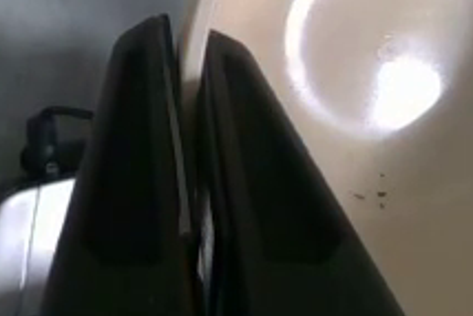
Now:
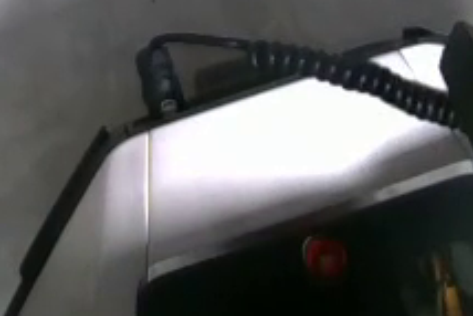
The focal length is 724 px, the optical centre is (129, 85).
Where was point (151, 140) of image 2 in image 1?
[38, 195]
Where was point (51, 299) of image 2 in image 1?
out of view
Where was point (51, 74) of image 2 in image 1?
out of view
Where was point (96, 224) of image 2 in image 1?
out of view
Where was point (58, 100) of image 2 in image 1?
out of view
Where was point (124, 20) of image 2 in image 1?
out of view
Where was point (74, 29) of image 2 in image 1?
out of view
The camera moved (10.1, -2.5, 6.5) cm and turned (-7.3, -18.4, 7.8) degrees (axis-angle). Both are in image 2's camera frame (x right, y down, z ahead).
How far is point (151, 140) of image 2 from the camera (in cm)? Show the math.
Same point in image 1: (38, 195)
Lens distortion: small
Without the rotation = (38, 195) rotated by (7.3, 18.4, -7.8) degrees = (282, 98)
Parallax in x = 282 − 151 = 131 px
Pixels from centre = 282 − 129 = 153 px
Depth = (focal length × move right − pixels from centre × move ahead) ÷ parallax = (724 × 10.1 − 153 × 6.5) ÷ 131 = (7312.4 − 994.5) ÷ 131 = 6317.9 ÷ 131 = 48.2 cm
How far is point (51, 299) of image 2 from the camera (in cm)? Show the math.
Same point in image 1: out of view, so can't triangulate
Depth by eye ≈ 50.0 cm
